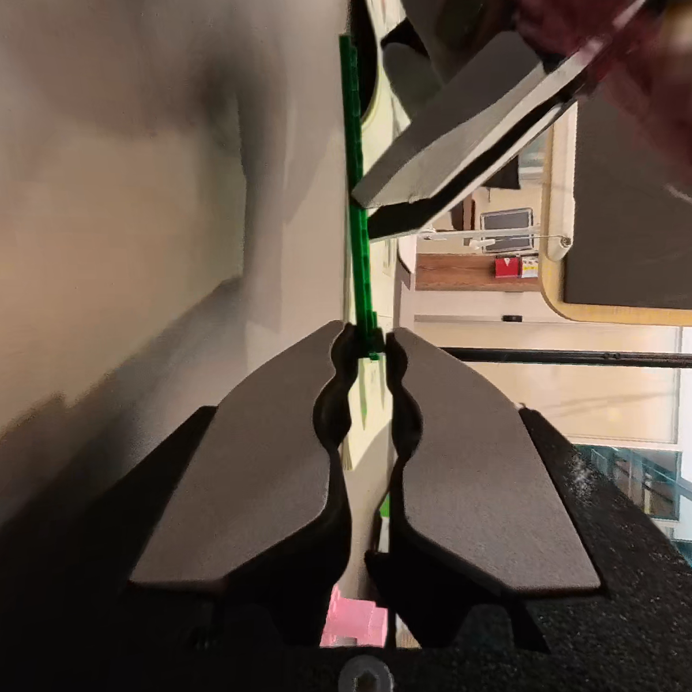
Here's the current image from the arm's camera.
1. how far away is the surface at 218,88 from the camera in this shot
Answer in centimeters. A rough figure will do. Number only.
14
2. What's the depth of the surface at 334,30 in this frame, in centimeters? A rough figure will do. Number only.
24
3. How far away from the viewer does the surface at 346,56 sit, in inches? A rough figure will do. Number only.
6
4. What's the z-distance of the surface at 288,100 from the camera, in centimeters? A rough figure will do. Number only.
19
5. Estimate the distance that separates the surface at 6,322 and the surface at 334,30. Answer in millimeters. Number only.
231
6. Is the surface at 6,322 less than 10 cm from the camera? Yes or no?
Yes
